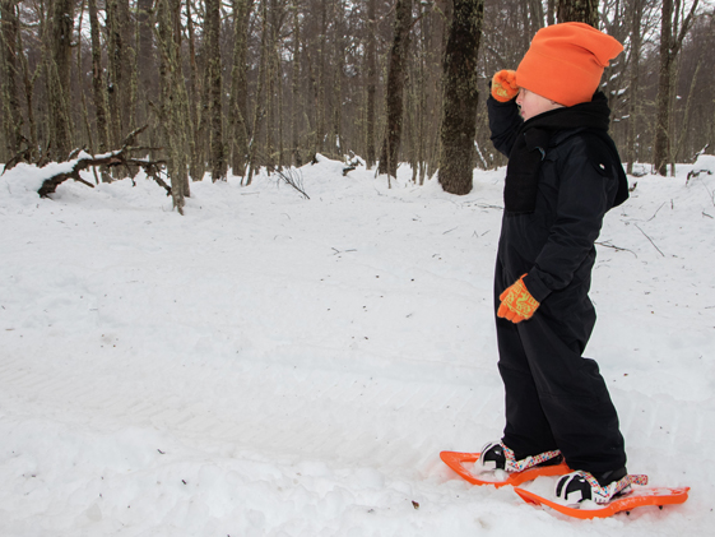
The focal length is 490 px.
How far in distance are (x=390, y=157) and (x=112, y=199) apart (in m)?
5.84

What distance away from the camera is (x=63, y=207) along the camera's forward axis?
247 inches

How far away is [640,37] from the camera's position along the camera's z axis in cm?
1413

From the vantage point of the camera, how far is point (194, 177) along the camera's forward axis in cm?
1023

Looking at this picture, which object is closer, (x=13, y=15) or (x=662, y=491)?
(x=662, y=491)

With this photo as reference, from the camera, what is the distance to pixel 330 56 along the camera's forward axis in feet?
67.5

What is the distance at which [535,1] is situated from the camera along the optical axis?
11442 mm

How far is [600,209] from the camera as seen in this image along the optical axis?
1.78 meters

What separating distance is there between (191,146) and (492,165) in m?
12.2

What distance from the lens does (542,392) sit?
6.31 ft

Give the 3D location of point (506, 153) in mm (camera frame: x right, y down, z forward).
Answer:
(656, -506, 2178)

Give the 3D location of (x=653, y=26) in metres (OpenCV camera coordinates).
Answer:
(9.81, -8.05, 16.55)

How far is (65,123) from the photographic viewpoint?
28.7ft

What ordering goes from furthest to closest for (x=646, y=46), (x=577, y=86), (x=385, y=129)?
(x=646, y=46)
(x=385, y=129)
(x=577, y=86)

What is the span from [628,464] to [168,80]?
262 inches

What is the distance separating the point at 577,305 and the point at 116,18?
10.1 metres

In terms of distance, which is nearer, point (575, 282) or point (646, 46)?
point (575, 282)

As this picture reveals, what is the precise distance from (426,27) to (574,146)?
1706cm

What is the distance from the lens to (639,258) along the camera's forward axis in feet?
17.4

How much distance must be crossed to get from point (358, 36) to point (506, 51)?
5.36m

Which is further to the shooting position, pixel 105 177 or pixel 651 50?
pixel 651 50

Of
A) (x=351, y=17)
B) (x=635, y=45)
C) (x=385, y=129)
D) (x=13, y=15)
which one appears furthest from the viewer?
(x=351, y=17)

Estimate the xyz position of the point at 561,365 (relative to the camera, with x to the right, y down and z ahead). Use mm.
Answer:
(757, 359, 1843)
